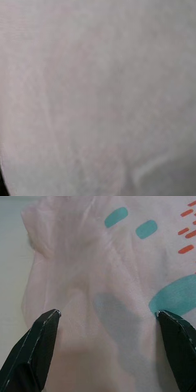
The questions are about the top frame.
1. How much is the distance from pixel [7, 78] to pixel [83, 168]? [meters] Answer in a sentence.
I'd say 0.025 meters.
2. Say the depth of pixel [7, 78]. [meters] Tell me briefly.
0.069 meters, roughly.
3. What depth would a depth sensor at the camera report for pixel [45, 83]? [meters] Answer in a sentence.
It's roughly 0.060 meters from the lens.
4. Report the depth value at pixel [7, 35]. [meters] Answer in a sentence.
It's about 0.068 meters away.
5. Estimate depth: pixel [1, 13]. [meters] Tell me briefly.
0.068 meters or so.
